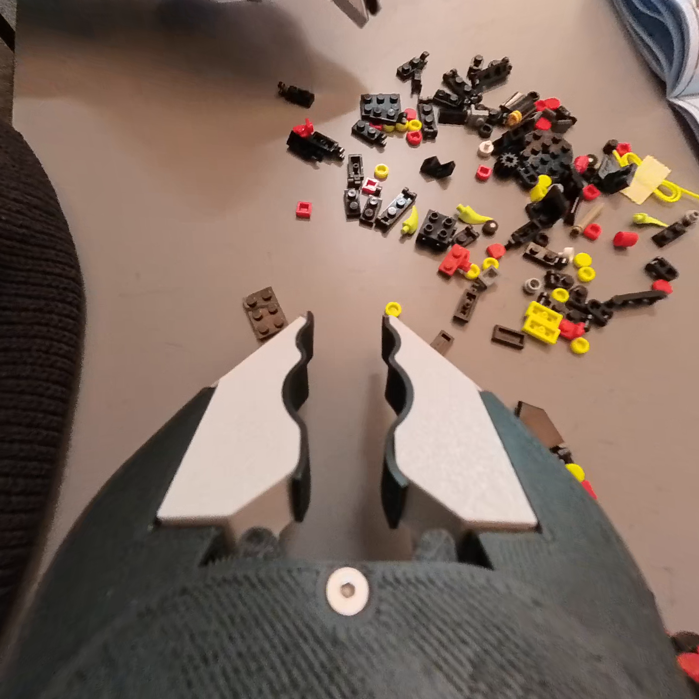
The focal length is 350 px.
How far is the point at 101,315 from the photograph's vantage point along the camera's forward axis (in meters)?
0.17

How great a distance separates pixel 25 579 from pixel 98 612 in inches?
5.67

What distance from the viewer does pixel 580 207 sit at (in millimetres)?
198

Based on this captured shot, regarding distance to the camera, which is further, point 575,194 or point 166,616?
point 575,194

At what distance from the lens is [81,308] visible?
6.87 inches

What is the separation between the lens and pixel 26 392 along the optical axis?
148 mm

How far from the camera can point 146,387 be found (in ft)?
0.55

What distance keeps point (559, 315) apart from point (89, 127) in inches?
11.13

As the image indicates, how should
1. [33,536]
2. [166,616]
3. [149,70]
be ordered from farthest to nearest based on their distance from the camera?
[149,70], [33,536], [166,616]

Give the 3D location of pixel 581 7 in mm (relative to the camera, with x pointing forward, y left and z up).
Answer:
(242, -160, 237)

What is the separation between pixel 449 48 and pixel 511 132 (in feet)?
0.26

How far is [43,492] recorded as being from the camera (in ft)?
0.49

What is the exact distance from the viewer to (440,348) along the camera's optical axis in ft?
0.57

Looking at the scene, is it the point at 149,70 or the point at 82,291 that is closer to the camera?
the point at 82,291

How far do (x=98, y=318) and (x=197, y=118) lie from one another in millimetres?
132

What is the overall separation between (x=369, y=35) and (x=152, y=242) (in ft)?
0.64

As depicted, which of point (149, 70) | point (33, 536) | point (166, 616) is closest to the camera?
point (166, 616)

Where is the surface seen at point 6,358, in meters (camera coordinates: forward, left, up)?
(0.145, 0.142, -0.004)

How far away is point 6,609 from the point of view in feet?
0.46

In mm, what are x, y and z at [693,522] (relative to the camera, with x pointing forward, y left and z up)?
(155, -152, -76)

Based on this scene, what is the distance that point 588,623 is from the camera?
50 millimetres

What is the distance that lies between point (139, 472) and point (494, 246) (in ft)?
0.61

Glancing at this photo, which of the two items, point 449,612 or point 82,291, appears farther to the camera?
point 82,291
